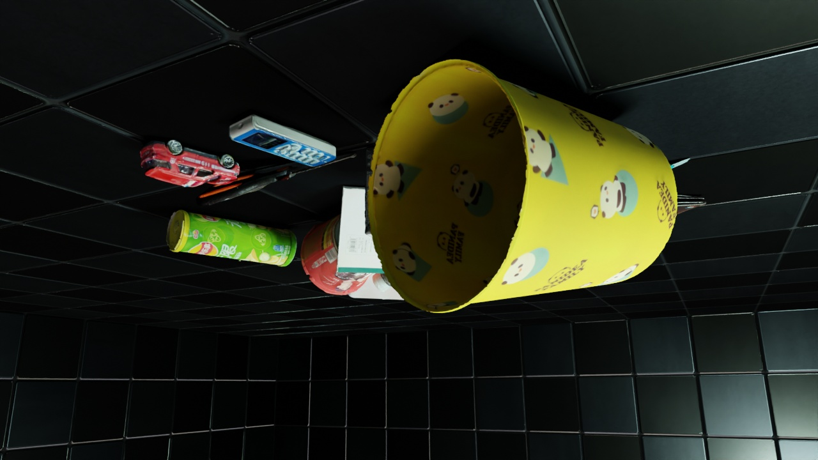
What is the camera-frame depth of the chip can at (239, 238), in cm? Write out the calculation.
Opposite edges: (166, 229), (297, 247)
Physical size across the line of sight ≈ 23.4 cm
Apparent size = √((297 − 166)² + (247 − 229)²) = 132 px
Focal length ≈ 590 px
Distance from the camera = focal length × physical size ÷ apparent size = 590 × 23.4 ÷ 132 = 104.6 cm
